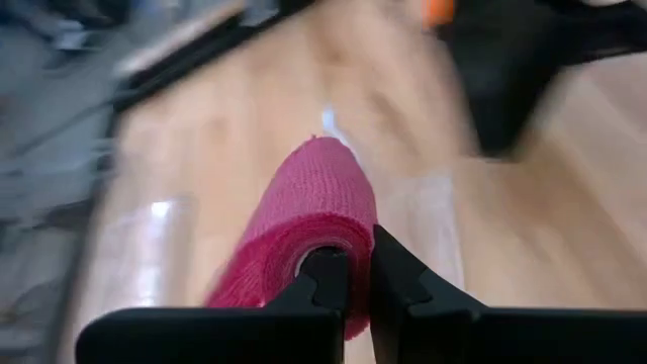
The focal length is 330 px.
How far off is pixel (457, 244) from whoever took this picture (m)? 0.246 meters
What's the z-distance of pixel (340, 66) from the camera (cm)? 40.0 centimeters
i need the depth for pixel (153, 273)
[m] 0.364 meters
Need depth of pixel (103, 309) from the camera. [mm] 369 millimeters
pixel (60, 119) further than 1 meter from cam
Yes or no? yes
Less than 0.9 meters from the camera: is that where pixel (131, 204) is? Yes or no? yes
